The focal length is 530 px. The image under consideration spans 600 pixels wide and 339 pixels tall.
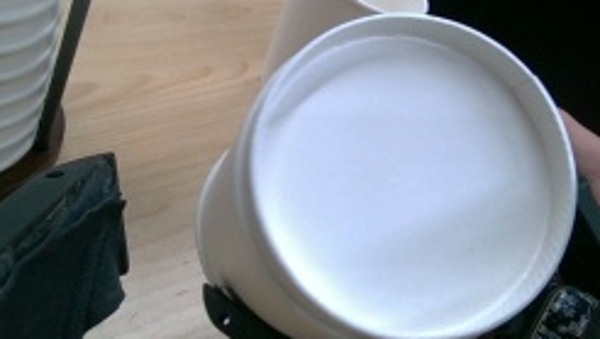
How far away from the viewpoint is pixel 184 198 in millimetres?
296

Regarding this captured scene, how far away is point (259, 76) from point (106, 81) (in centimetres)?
11.3

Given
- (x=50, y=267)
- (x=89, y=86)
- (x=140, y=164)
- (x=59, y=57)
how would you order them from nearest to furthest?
1. (x=50, y=267)
2. (x=59, y=57)
3. (x=140, y=164)
4. (x=89, y=86)

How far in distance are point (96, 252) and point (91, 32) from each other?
304 mm

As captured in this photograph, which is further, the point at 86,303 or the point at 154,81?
the point at 154,81

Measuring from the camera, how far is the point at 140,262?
10.25 inches

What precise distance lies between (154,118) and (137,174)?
46mm

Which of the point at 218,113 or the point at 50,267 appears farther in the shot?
the point at 218,113

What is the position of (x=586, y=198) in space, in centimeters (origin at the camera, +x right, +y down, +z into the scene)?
(9.0, 0.9, 16.2)

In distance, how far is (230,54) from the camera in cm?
39.9

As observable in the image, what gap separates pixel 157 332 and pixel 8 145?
10.6 cm

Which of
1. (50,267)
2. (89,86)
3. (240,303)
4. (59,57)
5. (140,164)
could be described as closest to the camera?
(50,267)

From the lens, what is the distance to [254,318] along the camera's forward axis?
0.150 m

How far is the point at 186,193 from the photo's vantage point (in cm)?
29.9

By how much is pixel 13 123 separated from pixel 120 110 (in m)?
0.089

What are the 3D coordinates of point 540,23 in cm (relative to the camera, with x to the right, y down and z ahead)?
(50.2, -30.6, 108.3)

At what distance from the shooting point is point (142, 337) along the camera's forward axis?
0.779 ft

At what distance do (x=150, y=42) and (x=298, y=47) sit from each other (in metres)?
0.109

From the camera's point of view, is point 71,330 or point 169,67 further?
point 169,67

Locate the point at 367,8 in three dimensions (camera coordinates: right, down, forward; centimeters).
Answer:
(3.8, -9.0, 29.5)

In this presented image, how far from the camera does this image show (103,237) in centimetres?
8.7

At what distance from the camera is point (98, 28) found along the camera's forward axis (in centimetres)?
35.7

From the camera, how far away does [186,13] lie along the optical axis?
41.0 centimetres
